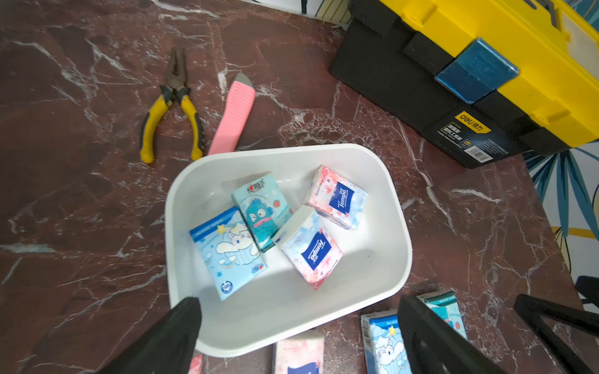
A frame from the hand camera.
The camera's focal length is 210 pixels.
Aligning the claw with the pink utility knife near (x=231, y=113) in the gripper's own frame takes 0.09 metres left and 0.04 metres up.
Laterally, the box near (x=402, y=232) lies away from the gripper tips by 0.12 metres right.
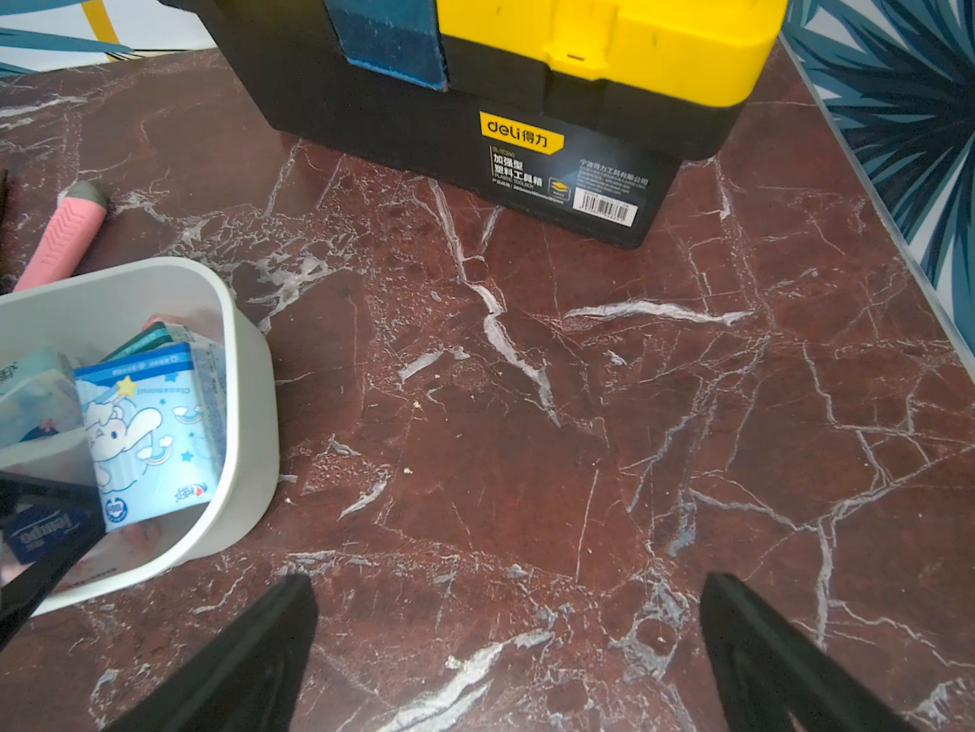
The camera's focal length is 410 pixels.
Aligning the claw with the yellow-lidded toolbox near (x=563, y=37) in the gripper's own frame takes 0.02 metres right and 0.13 metres up.
